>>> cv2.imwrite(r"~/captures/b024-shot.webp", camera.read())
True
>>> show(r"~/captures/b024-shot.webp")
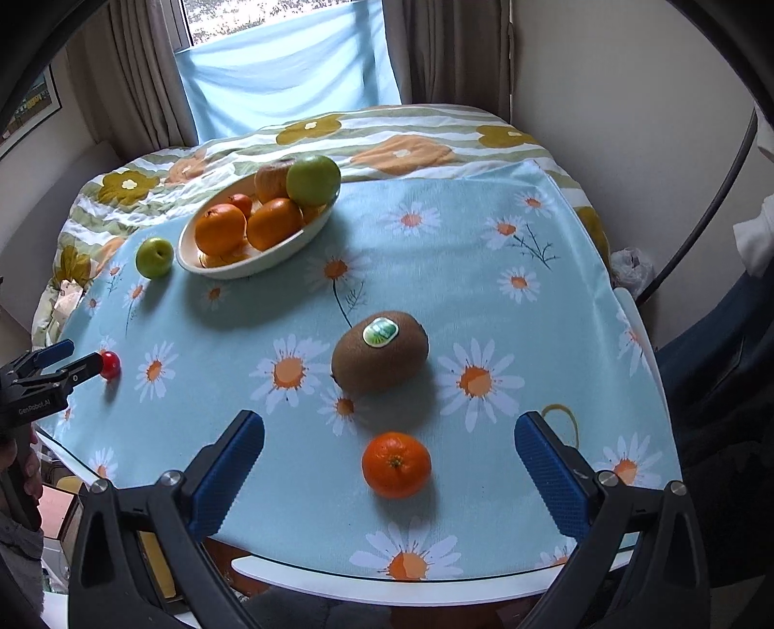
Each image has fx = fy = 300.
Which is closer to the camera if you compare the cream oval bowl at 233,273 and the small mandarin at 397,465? The small mandarin
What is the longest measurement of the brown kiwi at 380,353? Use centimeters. Approximately 6.5 cm
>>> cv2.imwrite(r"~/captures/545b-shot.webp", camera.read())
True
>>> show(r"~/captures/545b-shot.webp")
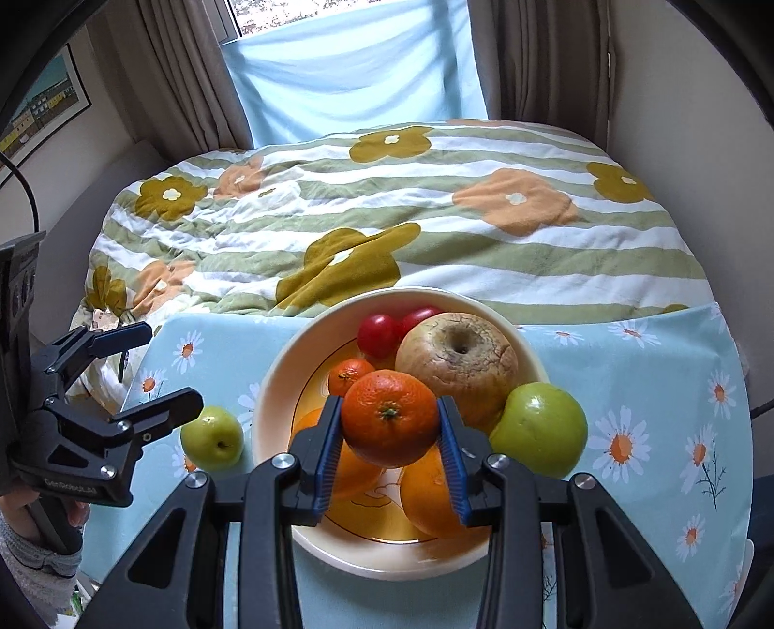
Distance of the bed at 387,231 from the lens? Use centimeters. Approximately 59.5 cm
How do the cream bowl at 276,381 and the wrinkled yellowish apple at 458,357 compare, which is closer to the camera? The wrinkled yellowish apple
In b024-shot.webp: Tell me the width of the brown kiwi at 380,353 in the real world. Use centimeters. Approximately 4.6 cm
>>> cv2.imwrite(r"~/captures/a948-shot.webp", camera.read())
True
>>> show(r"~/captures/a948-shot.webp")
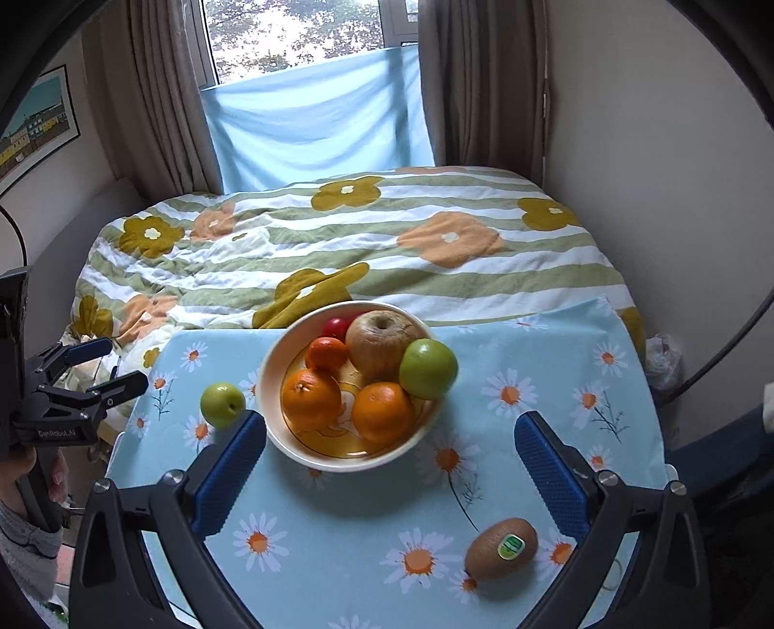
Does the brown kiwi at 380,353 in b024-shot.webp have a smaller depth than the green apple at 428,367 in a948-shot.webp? Yep
